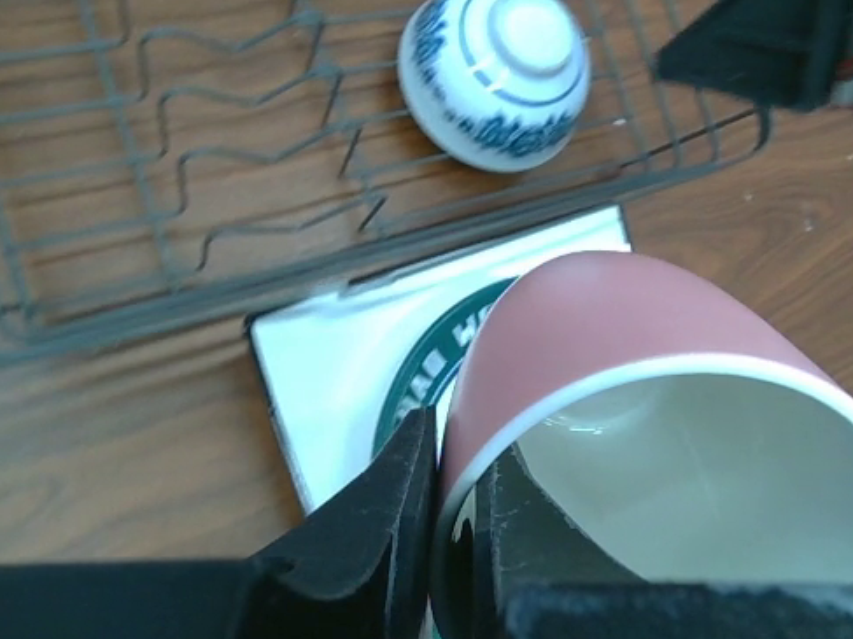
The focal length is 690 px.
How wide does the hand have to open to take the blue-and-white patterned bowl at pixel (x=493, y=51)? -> 11.2 cm
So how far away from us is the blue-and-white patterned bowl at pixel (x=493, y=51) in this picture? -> 36.5 cm
